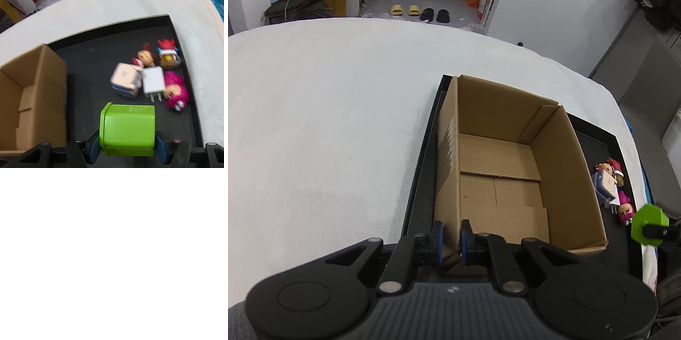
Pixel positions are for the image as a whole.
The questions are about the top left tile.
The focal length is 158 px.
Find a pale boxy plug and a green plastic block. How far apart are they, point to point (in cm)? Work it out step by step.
Pale boxy plug: pixel (153, 80), depth ≈ 26.2 cm
Green plastic block: pixel (127, 129), depth ≈ 11.9 cm
Difference in the image plane ≈ 6.7 cm
Depth difference = 26.2 − 11.9 = 14.3 cm
Total distance = √(difference in the image plane² + depth difference²) = √(6.7² + 14.3²) = 15.8 cm
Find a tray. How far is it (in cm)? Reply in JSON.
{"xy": [86, 83], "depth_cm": 31.0}
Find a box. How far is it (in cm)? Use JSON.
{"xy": [25, 100], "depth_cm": 30.4}
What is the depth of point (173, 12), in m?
0.337
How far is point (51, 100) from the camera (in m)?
0.223
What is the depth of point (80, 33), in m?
0.341
